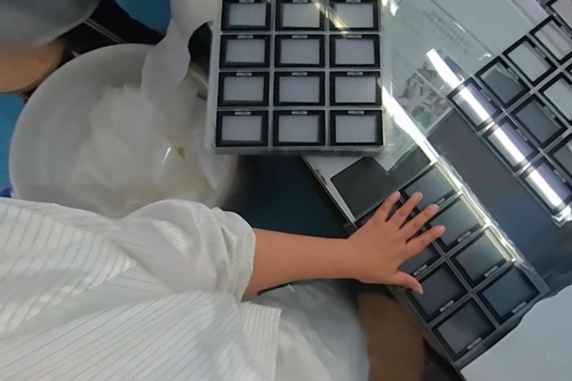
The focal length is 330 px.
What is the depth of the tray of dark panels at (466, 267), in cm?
54.7
